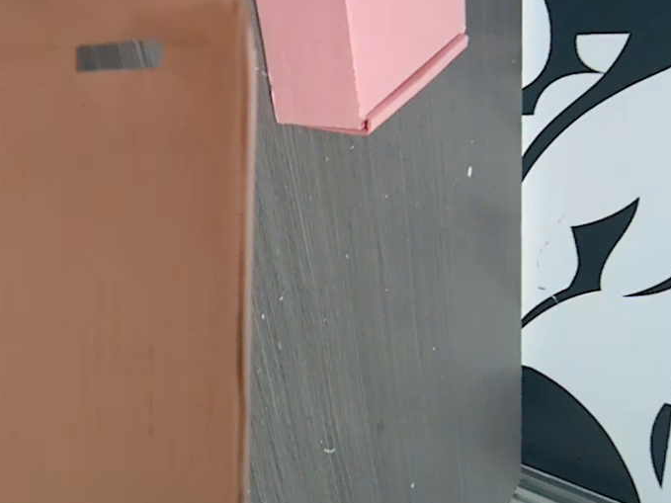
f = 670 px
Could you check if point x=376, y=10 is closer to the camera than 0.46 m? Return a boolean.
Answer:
true
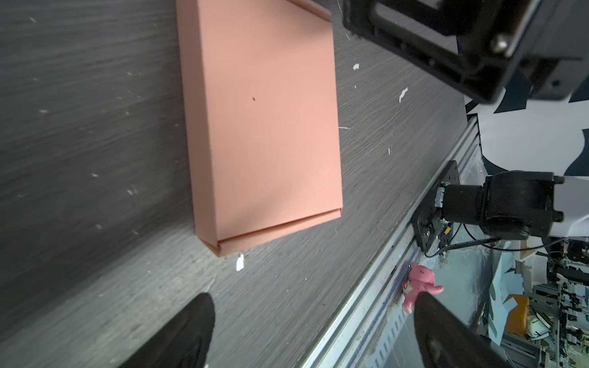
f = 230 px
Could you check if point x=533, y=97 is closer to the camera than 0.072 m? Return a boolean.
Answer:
false
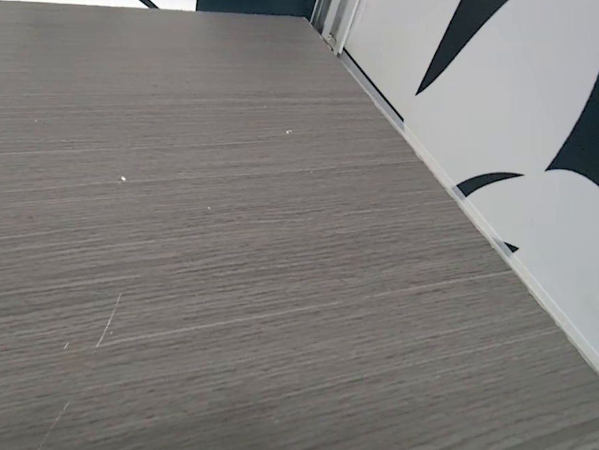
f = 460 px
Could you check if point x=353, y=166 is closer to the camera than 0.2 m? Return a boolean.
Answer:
false
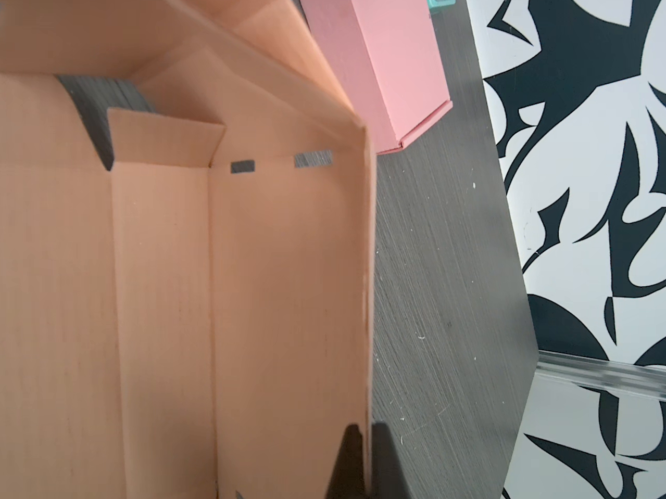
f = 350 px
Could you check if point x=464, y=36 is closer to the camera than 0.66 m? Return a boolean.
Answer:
true
